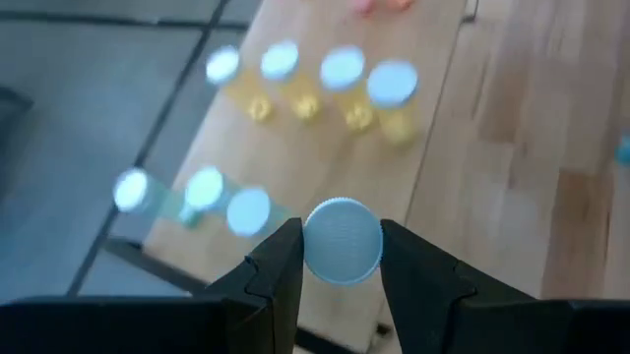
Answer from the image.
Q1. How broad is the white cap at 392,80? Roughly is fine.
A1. Around 27 millimetres

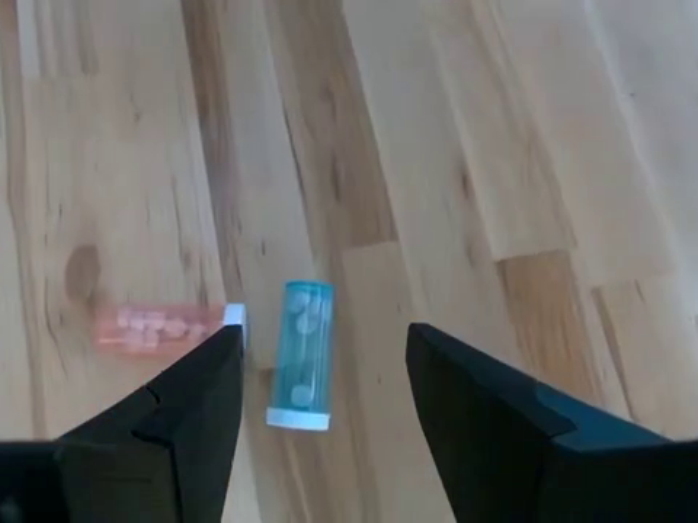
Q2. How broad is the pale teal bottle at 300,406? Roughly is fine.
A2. Around 22 millimetres

